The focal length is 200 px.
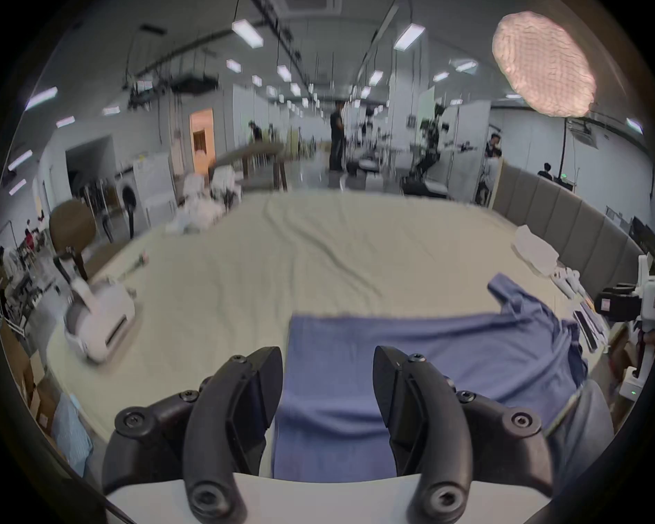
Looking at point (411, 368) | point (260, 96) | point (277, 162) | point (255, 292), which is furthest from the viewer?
point (260, 96)

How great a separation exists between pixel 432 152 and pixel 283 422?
3.106m

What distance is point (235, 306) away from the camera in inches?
13.32

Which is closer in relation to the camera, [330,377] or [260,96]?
[330,377]

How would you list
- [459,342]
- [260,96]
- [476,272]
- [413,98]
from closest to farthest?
[459,342]
[476,272]
[413,98]
[260,96]

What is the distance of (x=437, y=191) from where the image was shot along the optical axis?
2377mm

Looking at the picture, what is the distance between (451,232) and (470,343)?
512mm

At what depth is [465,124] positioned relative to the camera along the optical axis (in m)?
2.149

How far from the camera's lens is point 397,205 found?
2.897 feet

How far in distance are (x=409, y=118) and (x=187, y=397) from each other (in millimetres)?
6577

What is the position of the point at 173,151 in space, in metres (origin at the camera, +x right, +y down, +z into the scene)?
(-5.392, -3.892, 4.750)

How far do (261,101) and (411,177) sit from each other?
619.7 cm

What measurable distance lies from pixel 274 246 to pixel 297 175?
13.978 ft

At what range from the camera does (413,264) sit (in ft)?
1.532

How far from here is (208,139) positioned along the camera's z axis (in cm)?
527.2

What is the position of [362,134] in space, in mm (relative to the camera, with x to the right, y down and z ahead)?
(725, -2649, 3482)

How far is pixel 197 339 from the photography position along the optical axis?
0.269 meters

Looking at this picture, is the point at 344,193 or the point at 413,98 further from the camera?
the point at 413,98

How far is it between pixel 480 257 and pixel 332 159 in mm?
4297

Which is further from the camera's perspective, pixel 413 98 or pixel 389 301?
pixel 413 98

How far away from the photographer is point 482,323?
303 millimetres

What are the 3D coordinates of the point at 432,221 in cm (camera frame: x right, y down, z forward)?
(43.5, -16.7, 72.7)

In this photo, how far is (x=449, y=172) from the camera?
295.9 centimetres
